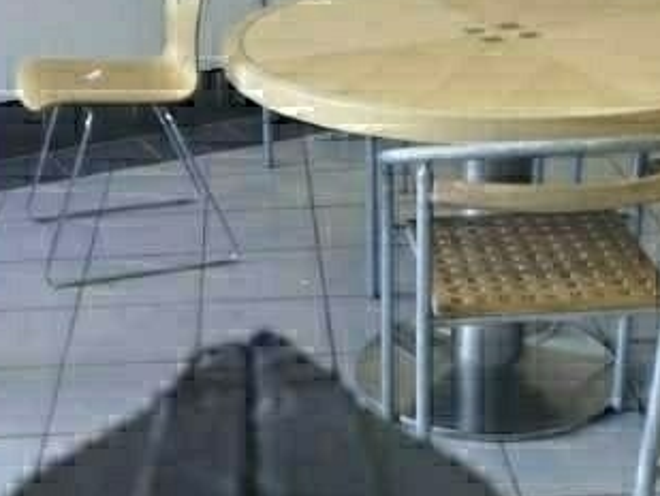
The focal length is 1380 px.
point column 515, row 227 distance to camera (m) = 2.20
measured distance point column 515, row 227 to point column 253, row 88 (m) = 0.47
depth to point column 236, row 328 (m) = 2.71
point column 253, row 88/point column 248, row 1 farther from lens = point column 248, row 1
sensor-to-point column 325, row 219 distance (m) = 3.19
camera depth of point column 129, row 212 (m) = 3.28
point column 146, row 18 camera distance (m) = 3.66
